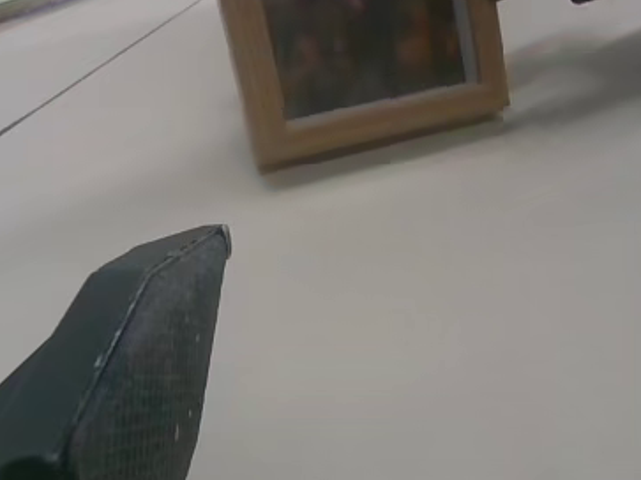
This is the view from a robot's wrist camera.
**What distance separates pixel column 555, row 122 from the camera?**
Approx. 30.8 cm.

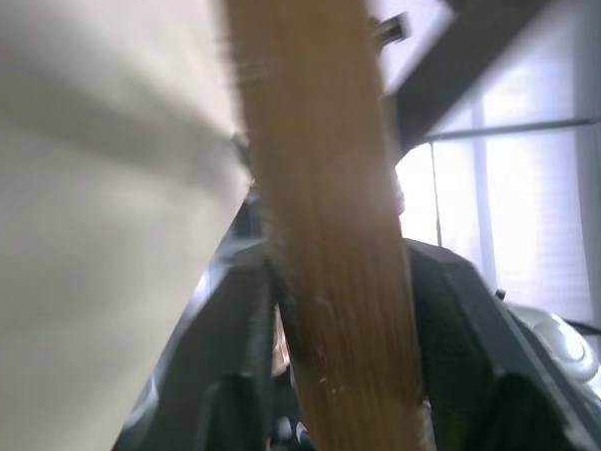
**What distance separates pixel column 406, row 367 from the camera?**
Approx. 7.2 cm.

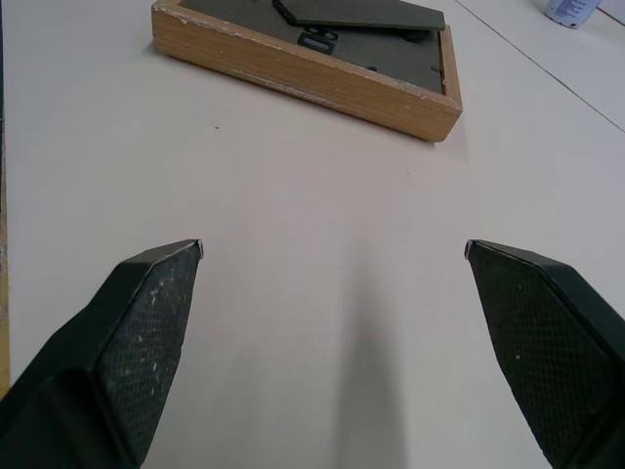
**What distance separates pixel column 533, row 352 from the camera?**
Approx. 7.2 cm.

